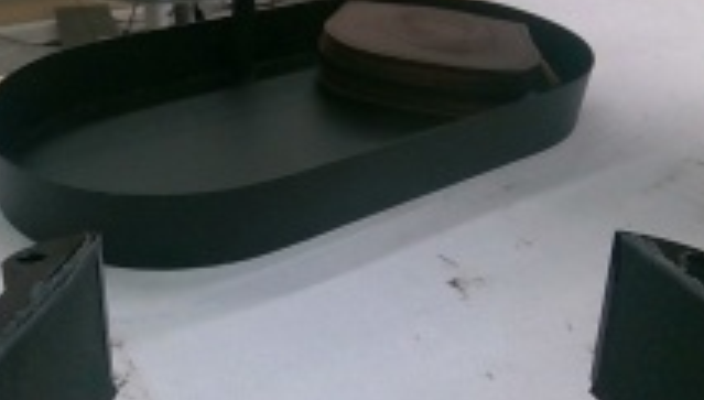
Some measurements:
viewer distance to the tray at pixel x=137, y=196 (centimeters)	23
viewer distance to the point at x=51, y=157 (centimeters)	31
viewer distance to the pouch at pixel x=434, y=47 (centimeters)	37
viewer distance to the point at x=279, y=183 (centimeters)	25
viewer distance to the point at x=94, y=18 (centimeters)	233
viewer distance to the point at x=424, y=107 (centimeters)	36
